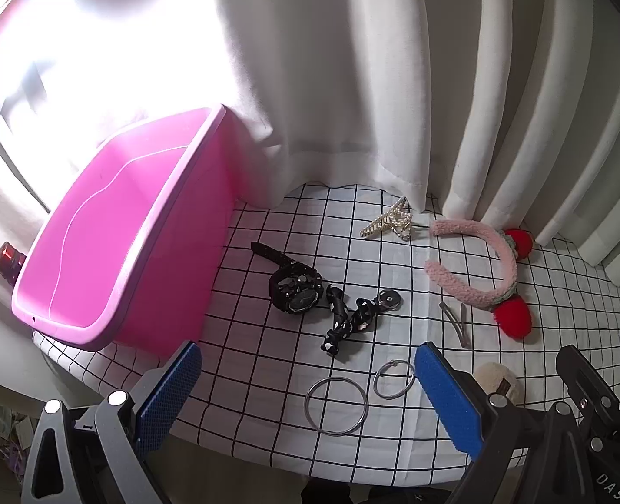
Which sits in front relative to the camera, point (385, 91) or point (422, 469)?
Options: point (422, 469) | point (385, 91)
Answer: point (422, 469)
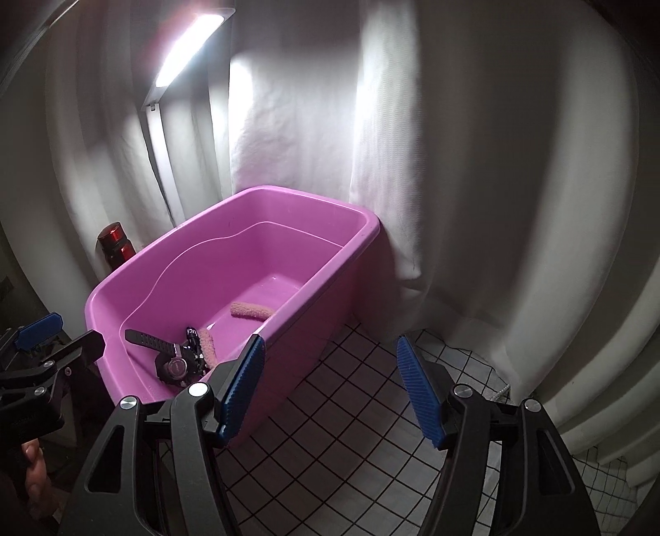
Which sits in front relative to the camera, point (425, 440) or point (180, 322)?
Options: point (180, 322) | point (425, 440)
Answer: point (425, 440)
